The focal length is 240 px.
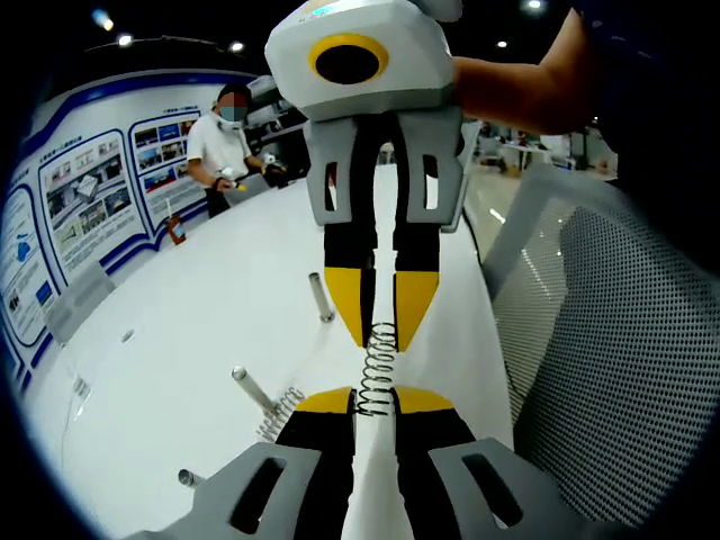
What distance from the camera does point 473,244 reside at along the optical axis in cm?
36.6

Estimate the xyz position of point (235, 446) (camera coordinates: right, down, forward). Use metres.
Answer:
(-0.110, 0.142, 0.138)

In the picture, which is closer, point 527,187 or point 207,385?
point 207,385

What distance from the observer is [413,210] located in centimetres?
10.4

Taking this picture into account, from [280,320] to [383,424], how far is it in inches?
7.02

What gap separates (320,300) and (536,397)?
0.232m

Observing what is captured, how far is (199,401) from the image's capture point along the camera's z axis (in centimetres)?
17.5

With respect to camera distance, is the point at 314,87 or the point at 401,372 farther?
the point at 401,372

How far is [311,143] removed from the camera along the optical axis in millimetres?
111

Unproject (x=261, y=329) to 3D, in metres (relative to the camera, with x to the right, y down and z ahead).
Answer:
(-0.128, 0.064, 0.264)

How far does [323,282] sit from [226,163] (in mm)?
1375

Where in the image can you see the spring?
(378, 366)

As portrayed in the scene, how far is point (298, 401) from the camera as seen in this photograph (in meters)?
0.177

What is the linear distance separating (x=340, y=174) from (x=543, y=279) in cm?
22.5

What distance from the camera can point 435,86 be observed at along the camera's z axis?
71 mm

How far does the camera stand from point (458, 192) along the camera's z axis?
9.8 cm

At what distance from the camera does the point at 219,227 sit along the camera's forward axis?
0.788 meters

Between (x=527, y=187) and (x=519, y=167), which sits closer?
(x=527, y=187)
